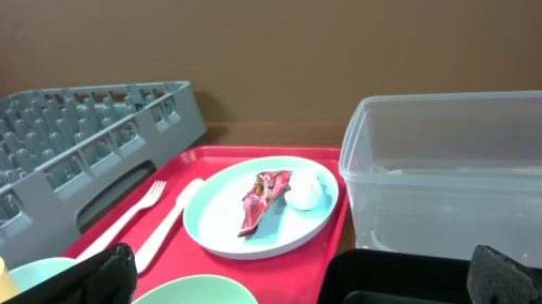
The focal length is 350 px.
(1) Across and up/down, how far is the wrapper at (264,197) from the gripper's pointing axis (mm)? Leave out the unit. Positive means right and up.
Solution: (-49, -178)
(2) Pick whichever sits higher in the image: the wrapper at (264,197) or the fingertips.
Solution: the wrapper at (264,197)
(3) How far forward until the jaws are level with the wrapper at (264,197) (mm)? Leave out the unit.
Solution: 285
